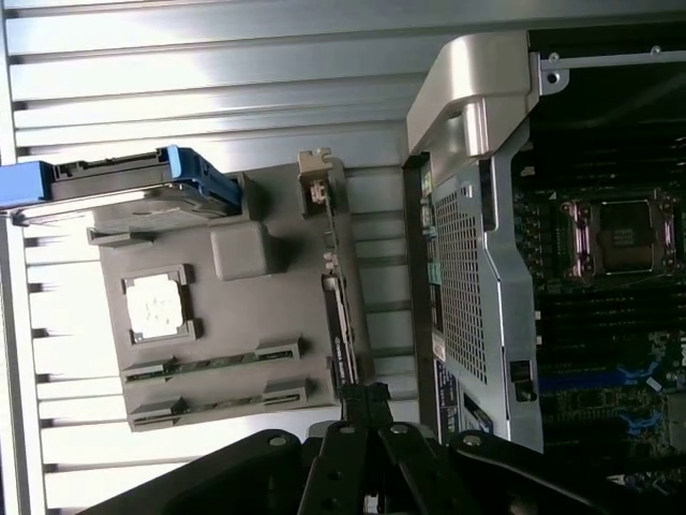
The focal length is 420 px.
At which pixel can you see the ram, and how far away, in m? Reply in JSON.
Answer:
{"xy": [208, 362], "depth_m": 0.351}

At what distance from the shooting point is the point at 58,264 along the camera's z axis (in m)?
0.37

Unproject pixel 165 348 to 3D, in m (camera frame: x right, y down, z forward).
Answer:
(-0.150, 0.073, 0.358)

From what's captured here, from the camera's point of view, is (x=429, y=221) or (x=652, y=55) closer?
(x=652, y=55)

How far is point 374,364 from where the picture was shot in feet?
1.20

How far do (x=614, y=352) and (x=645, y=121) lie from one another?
0.19 m

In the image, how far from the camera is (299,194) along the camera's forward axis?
1.076 feet

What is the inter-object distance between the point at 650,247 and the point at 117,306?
1.485 ft

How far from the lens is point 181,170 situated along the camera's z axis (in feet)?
0.67

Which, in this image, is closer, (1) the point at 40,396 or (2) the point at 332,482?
(2) the point at 332,482

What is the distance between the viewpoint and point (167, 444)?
366mm

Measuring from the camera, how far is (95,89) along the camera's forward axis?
0.36 m

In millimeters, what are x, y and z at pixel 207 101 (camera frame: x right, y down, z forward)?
(-117, -140, 365)

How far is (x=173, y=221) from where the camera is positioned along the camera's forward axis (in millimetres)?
306

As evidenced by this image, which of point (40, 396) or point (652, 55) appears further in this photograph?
point (40, 396)

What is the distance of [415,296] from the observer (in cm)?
35.4

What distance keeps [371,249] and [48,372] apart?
30.3 centimetres

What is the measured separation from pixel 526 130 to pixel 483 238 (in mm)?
60
